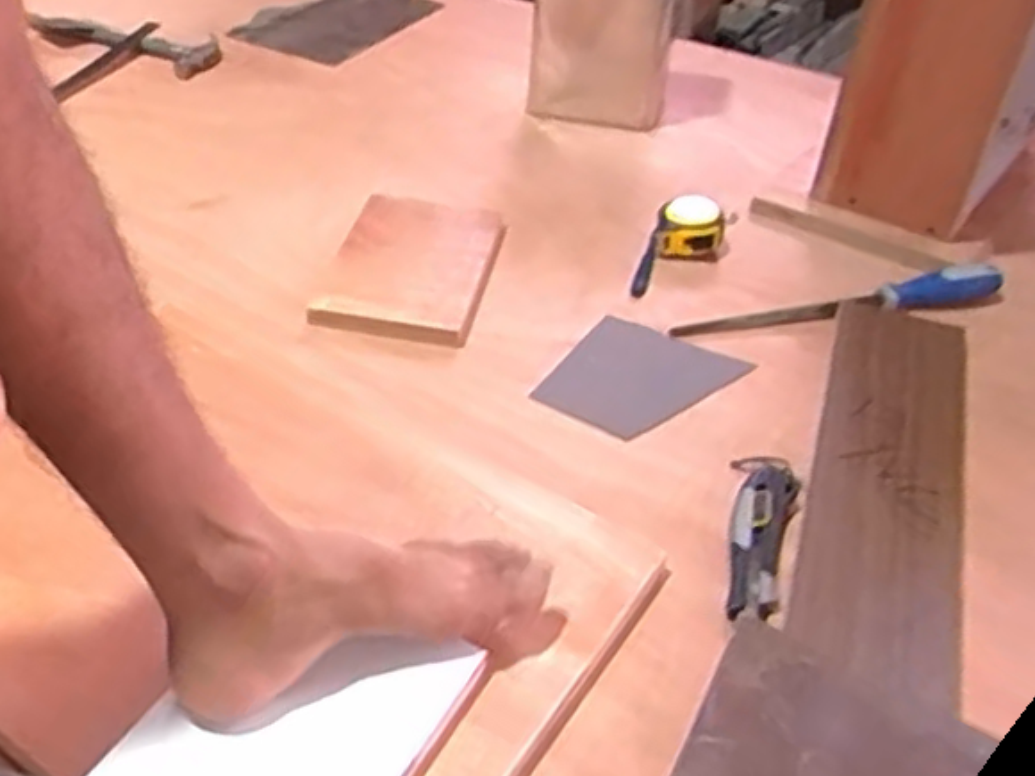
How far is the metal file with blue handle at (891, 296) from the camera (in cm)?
91.8
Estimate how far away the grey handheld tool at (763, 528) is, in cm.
72.0
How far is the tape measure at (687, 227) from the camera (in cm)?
100.0
